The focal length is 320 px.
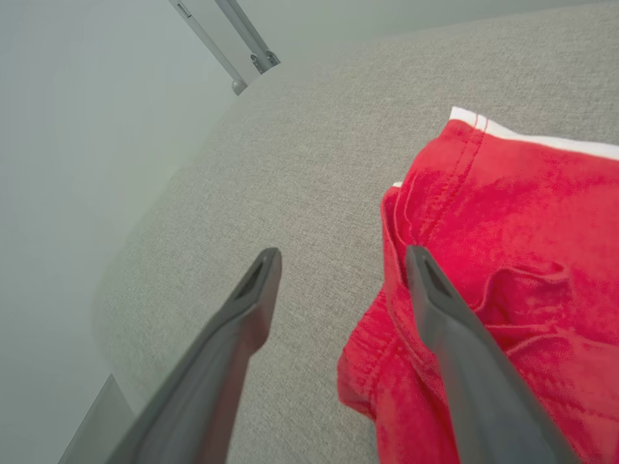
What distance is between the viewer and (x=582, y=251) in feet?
0.433

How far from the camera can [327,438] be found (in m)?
0.169

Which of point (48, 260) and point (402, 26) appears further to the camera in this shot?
point (48, 260)

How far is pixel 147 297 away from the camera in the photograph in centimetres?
34.2

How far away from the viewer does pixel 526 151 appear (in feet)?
0.551

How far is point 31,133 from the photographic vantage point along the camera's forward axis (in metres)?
0.688

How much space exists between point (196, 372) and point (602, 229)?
0.175 metres

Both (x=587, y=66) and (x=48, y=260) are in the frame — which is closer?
(x=587, y=66)

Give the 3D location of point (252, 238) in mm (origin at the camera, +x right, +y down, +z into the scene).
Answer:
(-49, 6, 285)

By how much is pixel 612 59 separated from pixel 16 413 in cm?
120.6

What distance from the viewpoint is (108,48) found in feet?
2.395

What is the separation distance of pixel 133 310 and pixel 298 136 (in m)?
0.257

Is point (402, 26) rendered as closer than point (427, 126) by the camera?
No

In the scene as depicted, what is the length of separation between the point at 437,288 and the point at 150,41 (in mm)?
937

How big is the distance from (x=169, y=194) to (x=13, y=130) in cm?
49.7

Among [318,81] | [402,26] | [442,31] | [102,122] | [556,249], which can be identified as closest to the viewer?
[556,249]

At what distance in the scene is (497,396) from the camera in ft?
0.191

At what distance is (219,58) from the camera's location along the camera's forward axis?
902 mm

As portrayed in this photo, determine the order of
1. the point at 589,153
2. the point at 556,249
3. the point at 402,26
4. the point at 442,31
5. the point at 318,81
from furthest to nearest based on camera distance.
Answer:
the point at 402,26
the point at 318,81
the point at 442,31
the point at 589,153
the point at 556,249

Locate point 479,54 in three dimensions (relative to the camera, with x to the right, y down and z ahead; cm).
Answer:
(14.9, -15.5, 26.3)

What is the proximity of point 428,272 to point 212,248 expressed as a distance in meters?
0.257

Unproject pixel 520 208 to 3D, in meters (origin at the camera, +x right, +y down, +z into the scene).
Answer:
(0.108, -0.012, 0.155)

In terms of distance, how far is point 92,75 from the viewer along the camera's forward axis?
0.727 metres
